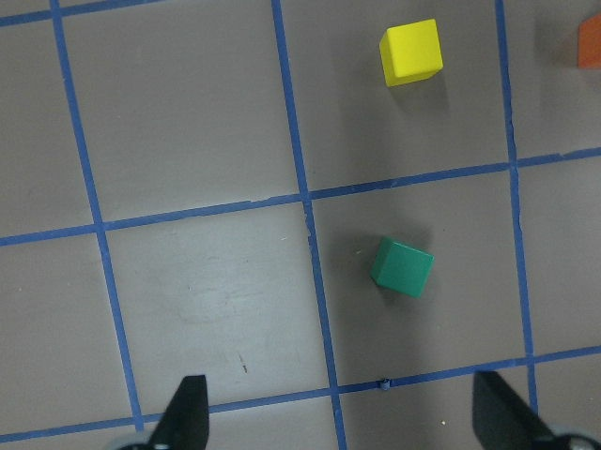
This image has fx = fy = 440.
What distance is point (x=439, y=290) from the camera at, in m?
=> approximately 0.514 m
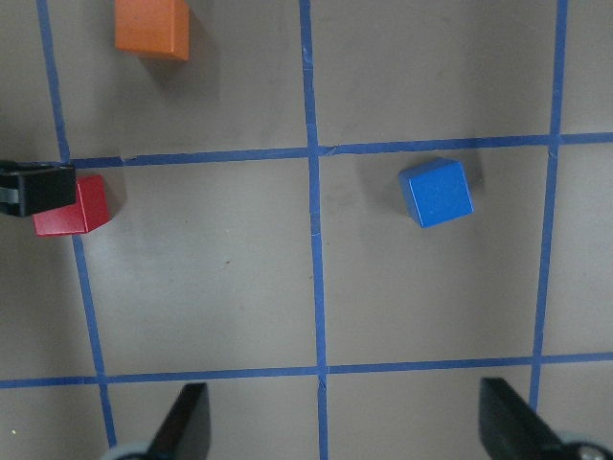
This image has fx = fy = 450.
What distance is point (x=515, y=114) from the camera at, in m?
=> approximately 0.431 m
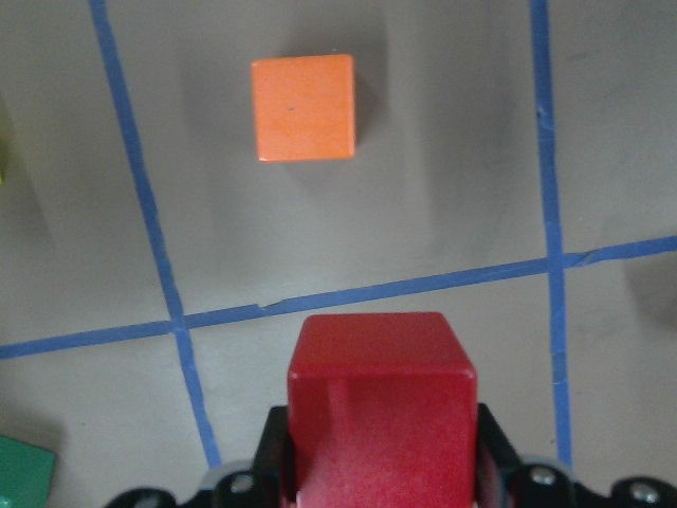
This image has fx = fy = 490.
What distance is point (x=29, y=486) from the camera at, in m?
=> approximately 0.327 m
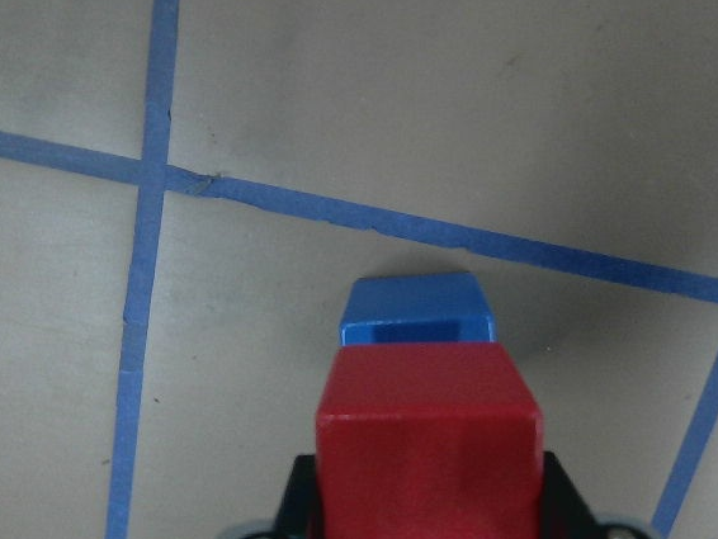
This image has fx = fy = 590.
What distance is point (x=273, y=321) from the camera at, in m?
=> approximately 0.241 m
